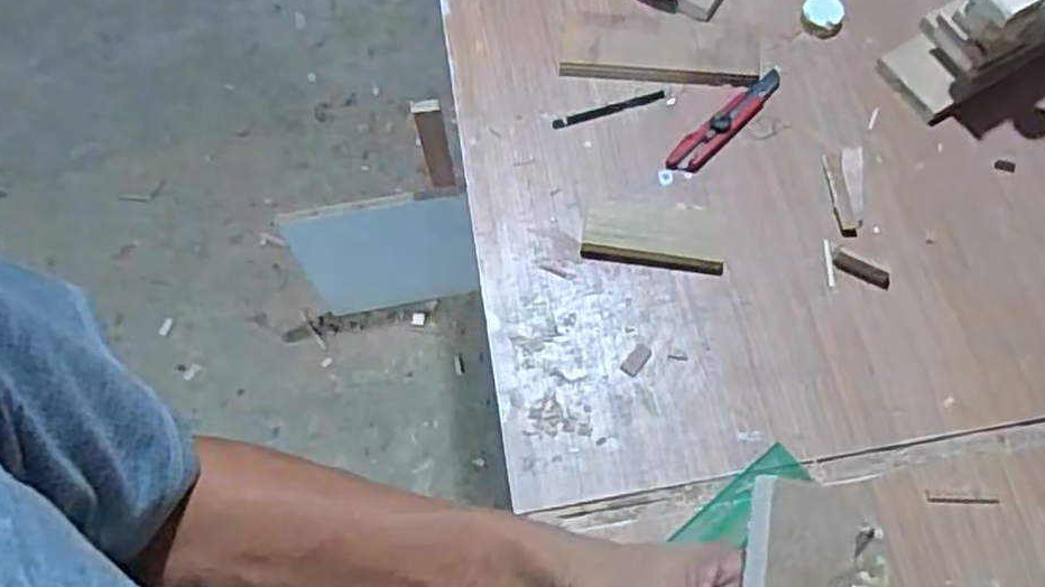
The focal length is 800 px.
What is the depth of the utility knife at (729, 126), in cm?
85.5
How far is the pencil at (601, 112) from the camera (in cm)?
86.3
